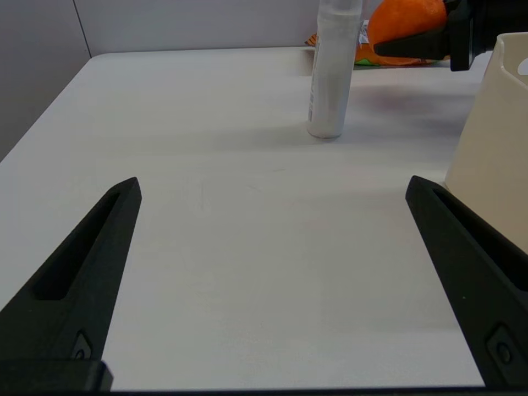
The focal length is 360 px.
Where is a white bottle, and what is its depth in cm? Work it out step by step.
Pixel: (323, 121)
Edge pixels: (313, 66), (352, 70)
Span in pixels = √((352 - 313)² + (70 - 66)²) = 39 px
Actual span ≈ 4.1 cm
Depth = focal length × actual span / span in pixels = 360 × 4.1 / 39 = 37.8 cm
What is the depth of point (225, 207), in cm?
32.7
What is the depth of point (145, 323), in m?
0.234
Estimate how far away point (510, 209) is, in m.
0.255
